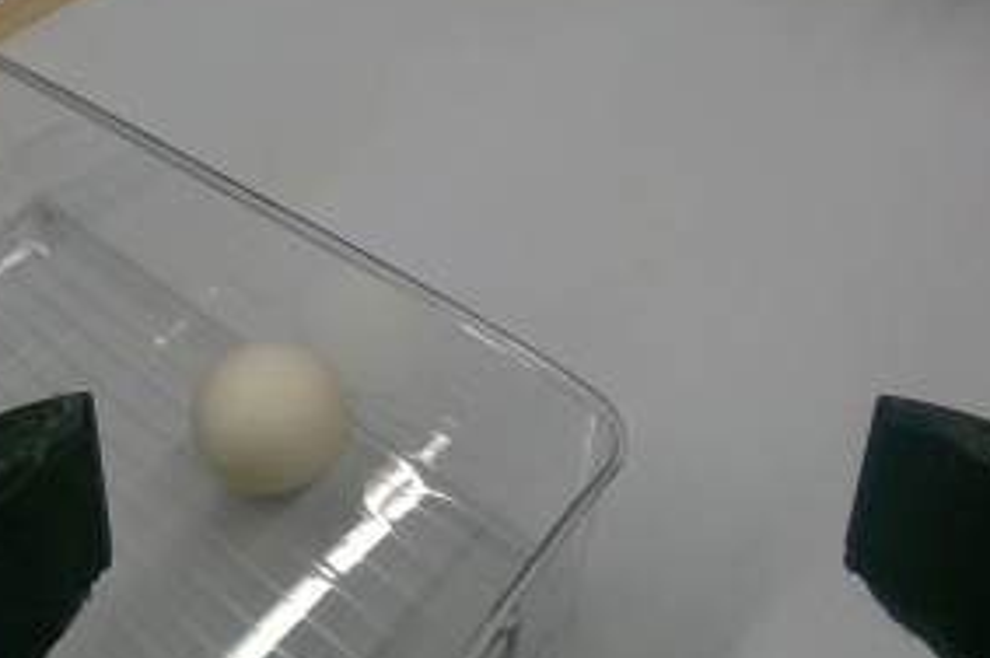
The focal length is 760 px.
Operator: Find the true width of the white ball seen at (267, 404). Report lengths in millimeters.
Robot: 39 millimeters
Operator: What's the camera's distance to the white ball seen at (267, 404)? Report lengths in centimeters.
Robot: 19.3 centimeters
